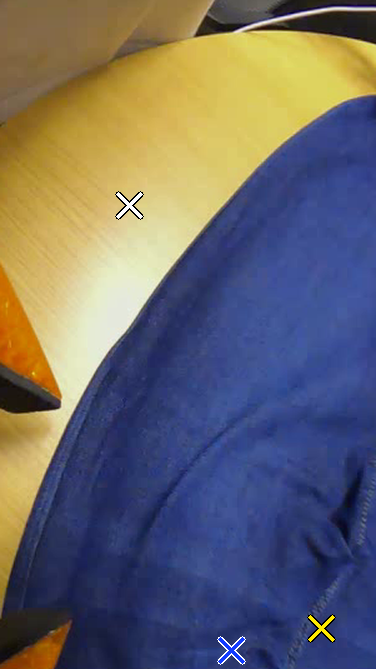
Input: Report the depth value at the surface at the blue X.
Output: Around 16.4 cm.
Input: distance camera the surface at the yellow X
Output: Around 18.6 cm.
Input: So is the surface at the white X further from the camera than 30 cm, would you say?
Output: No.
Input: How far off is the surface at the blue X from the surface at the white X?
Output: Around 26.9 cm.
